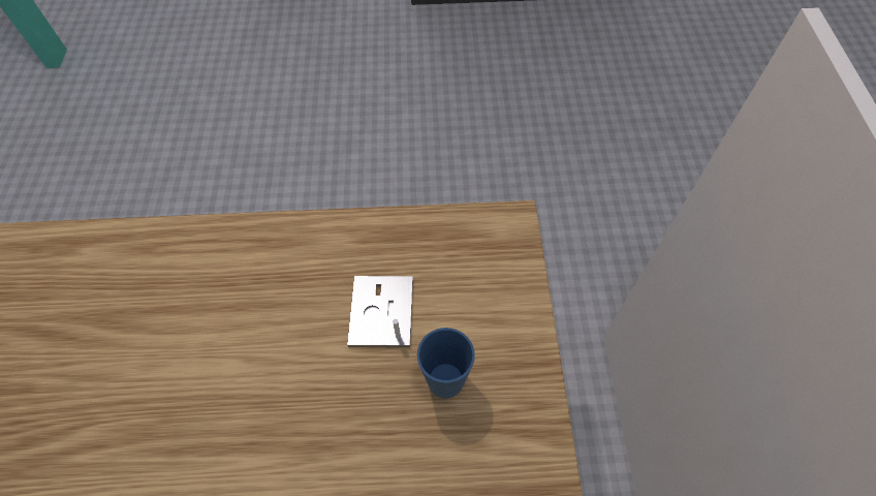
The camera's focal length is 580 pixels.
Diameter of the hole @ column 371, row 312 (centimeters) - 2.4 centimeters
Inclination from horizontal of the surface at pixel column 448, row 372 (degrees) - 0°
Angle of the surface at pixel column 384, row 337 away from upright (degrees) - 90°
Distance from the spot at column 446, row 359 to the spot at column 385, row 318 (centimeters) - 10.8 centimeters
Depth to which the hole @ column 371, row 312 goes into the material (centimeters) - 0.6 centimeters
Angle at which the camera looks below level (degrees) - 59°
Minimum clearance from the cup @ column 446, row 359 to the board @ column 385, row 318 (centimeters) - 4.3 centimeters
